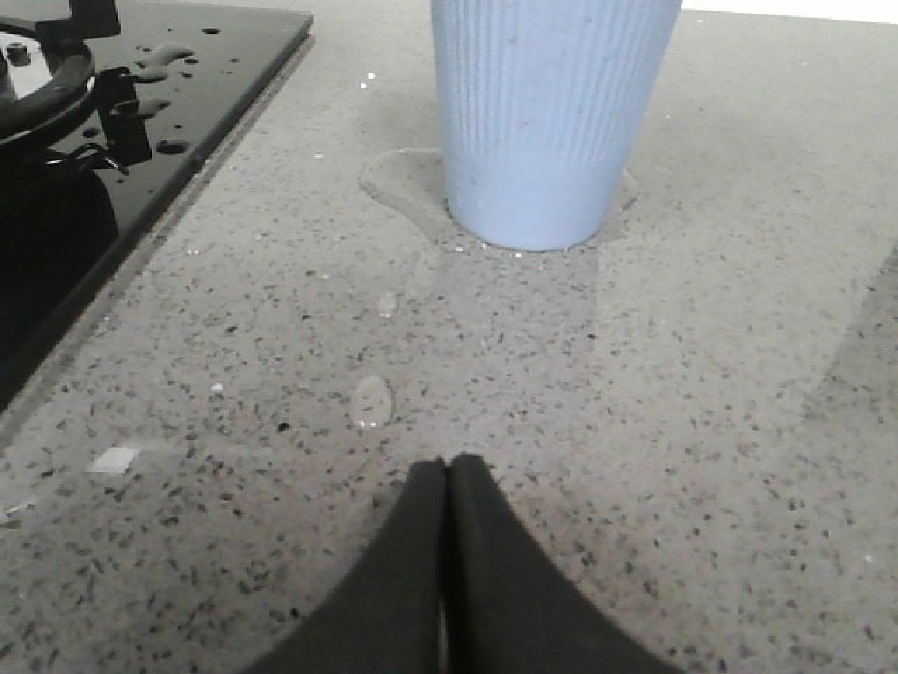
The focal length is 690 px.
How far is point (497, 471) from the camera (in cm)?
16.9
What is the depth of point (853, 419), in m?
0.192
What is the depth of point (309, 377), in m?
0.189
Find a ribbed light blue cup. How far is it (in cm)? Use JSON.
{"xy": [547, 80], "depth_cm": 18.7}
